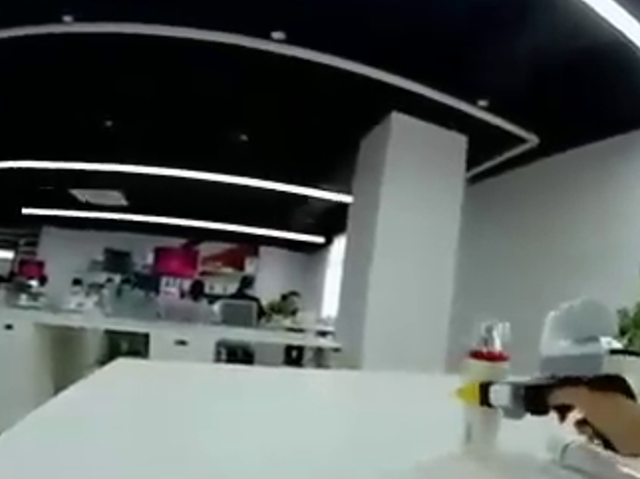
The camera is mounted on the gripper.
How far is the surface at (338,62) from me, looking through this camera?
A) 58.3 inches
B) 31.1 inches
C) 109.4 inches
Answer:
C
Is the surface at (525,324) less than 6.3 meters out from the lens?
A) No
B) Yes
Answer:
B
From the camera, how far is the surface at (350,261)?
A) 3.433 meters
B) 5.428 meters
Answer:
A
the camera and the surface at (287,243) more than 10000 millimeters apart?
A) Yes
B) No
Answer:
B
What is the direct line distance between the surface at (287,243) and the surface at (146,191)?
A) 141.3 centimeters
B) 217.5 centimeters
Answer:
B
